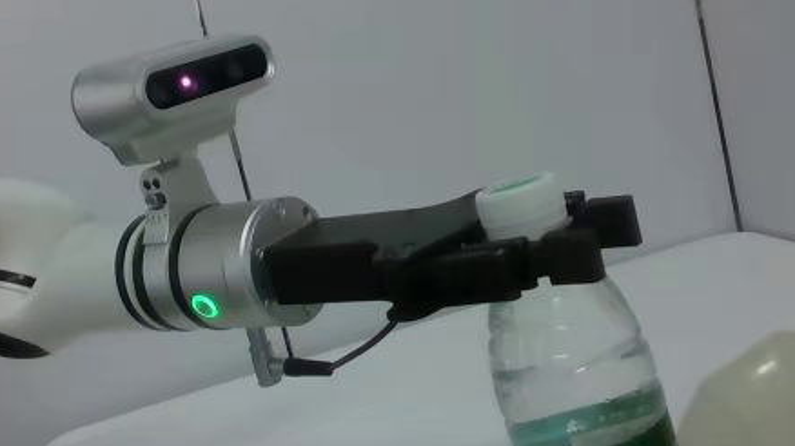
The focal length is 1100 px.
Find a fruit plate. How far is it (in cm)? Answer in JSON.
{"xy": [785, 417], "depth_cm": 51.4}
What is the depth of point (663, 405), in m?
0.412
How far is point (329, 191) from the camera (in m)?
0.873
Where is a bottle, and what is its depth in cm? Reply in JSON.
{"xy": [574, 376], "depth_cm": 40.3}
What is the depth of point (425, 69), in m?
0.875
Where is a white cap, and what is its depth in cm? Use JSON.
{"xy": [523, 207], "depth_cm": 40.6}
